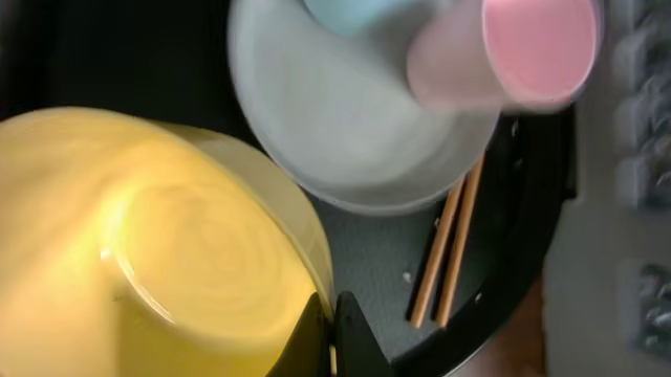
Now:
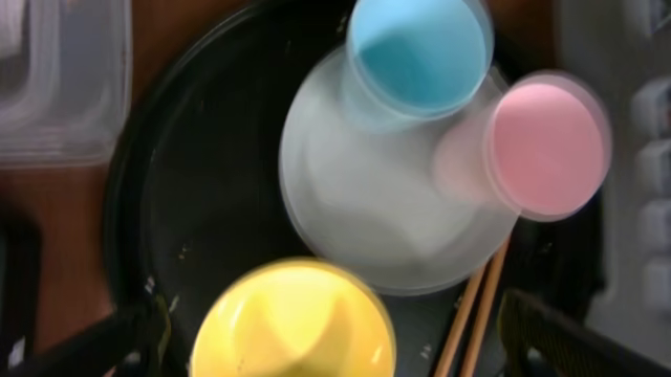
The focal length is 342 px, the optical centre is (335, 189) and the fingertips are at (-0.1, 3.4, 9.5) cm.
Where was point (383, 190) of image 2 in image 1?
[349, 99]
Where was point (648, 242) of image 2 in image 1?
[620, 144]
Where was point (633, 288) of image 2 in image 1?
[604, 190]
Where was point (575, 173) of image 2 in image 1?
[567, 54]
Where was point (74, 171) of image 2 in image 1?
out of view
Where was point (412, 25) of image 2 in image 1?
out of view
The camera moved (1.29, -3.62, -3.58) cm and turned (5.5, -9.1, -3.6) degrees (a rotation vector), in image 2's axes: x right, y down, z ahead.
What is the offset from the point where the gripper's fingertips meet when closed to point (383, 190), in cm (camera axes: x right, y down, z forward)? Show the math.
In image 1: (349, 99)
Lens distortion: small
With the camera's turn undone = (349, 99) rotated by (-5.5, 9.1, 3.6) degrees = (408, 135)
Shift in y = 135 - 190 = -55 px
Pixels from centre = 135 - 189 = -54 px
Depth = (focal length · move down - pixels from centre · move ahead) / shift = (342 · (-3.62) - (-54) · (-3.58)) / (-55) = (-1238.04 - 193.32) / (-55) = -1431.36 / (-55) = 26.0 cm
Right of the camera = (x - centre x) · depth / focal length = (383 - 335) · 26.0 / 342 = 3.6 cm
Down from the camera = (y - centre y) · depth / focal length = (190 - 189) · 26.0 / 342 = 0.1 cm
From the fingertips = (right, down, depth) - fingertips = (3.6, 0.1, 26.0) - (-0.1, 3.4, 9.5) = (3.7, -3.3, 16.5) cm
Would closing now pinch that exact spot? no
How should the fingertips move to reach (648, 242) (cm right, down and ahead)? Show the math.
In image 1: (620, 144)
Lens distortion: small
With the camera's turn undone = (620, 144) rotated by (-5.5, 9.1, 3.6) degrees = (726, 195)
Shift in x = 726 - 648 = 78 px
Pixels from centre = 726 - 335 = 391 px
Depth = (focal length · move right - pixels from centre · move ahead) / shift = (342 · 1.29 - 391 · (-3.58)) / 78 = (441.18 - (-1399.78)) / 78 = 1840.96 / 78 = 23.6 cm
Right of the camera ≈ 21.9 cm
Down from the camera ≈ 3.7 cm
From the fingertips = (right, down, depth) - fingertips = (21.9, 3.7, 23.6) - (-0.1, 3.4, 9.5) = (22.0, 0.3, 14.1) cm
Would closing now pinch that exact spot? no
